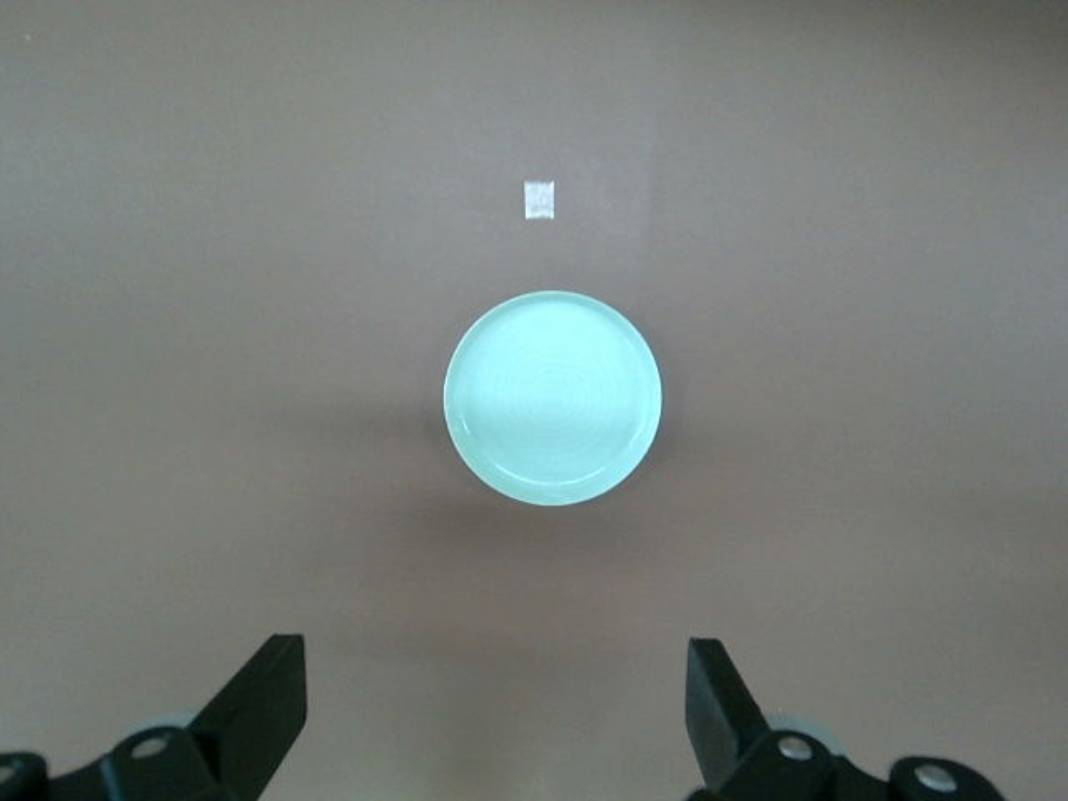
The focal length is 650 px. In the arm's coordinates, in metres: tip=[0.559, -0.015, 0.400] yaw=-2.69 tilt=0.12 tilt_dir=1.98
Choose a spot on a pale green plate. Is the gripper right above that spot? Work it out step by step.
Pale green plate: pixel (551, 379)
Where the gripper would land: (529, 382)
Offset right in the picture ≈ 0.019 m
Offset up in the picture ≈ 0.002 m
Picture right, in the arm's axes = (cos(yaw), sin(yaw)) = (cos(-2.69), sin(-2.69)) = (-0.900, -0.436)
Picture up, in the arm's axes = (-sin(yaw), cos(yaw)) = (0.436, -0.900)
Move = offset right × picture right + offset up × picture up = 0.019 × (-0.900, -0.436) + 0.002 × (0.436, -0.900) = (-0.016, -0.010) m
Goal = tip + move = (0.559, -0.015) + (-0.016, -0.010) = (0.543, -0.025) m
Distance to move = √((-0.016)² + (-0.010)²) = 0.019 m
Lined up (within 0.02 m)? 0.019 < 0.02, so yes
